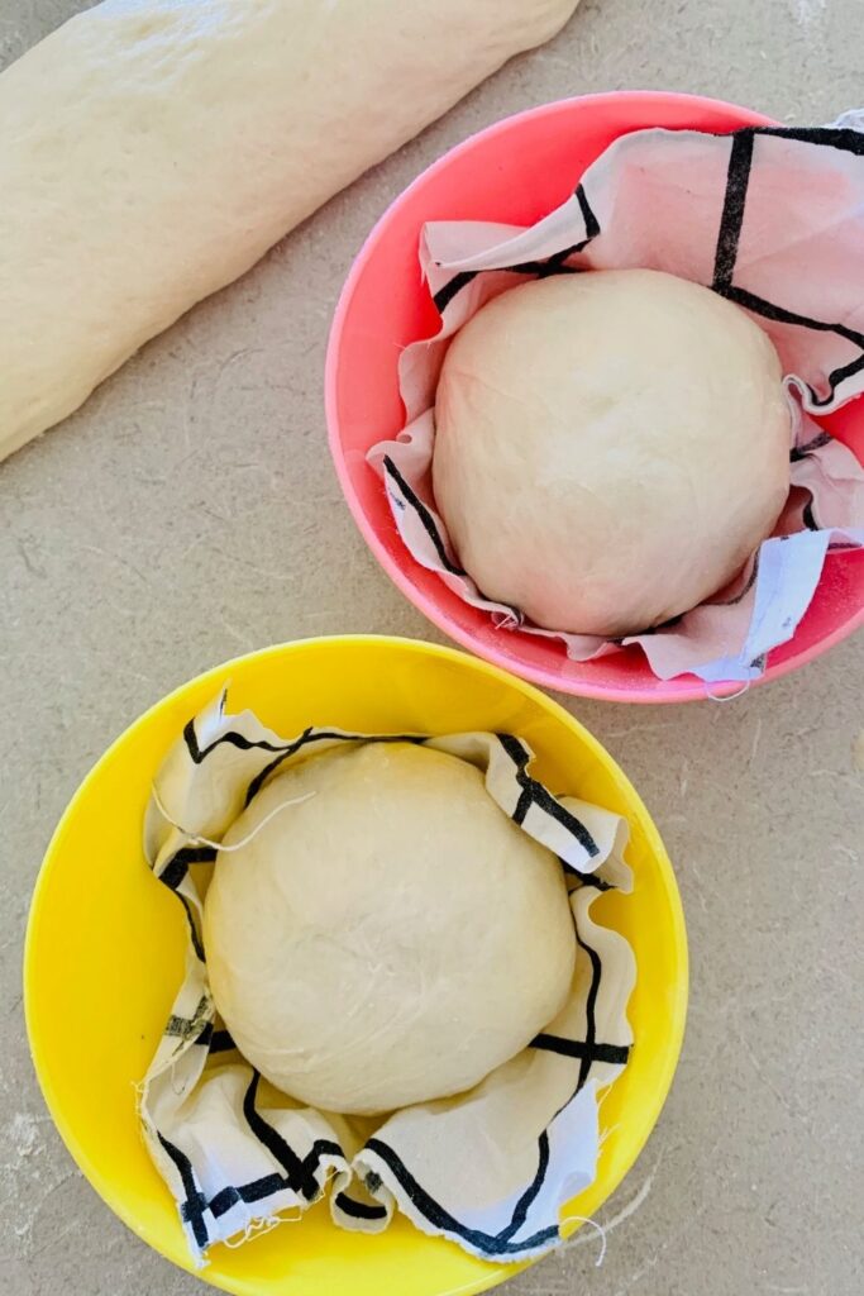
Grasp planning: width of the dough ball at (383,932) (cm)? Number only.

10.9

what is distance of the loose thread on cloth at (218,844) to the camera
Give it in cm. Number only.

54.1

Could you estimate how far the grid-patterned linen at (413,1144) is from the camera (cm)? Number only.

53.3

